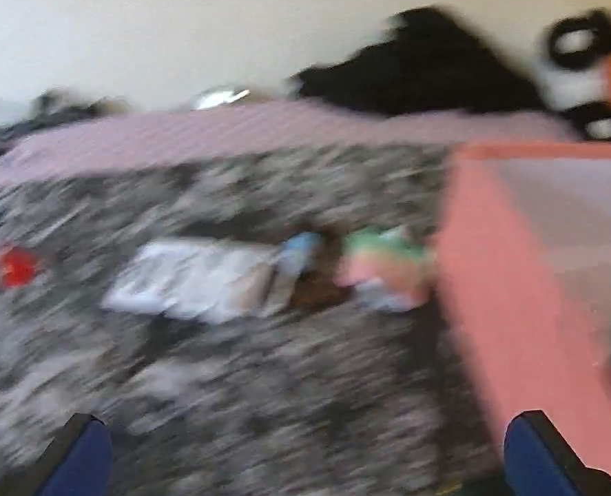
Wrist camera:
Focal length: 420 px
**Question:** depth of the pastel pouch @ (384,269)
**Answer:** 409 millimetres.

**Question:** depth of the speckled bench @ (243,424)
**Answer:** 331 millimetres.

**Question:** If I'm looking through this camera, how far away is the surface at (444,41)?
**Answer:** 684 millimetres.

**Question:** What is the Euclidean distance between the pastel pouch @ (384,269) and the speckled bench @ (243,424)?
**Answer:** 177 millimetres.

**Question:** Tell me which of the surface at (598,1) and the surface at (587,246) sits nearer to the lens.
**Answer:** The surface at (587,246).

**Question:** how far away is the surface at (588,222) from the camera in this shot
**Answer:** 438 millimetres.

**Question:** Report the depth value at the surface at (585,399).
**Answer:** 205 millimetres.

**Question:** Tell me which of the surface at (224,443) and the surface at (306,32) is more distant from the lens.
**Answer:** The surface at (306,32).

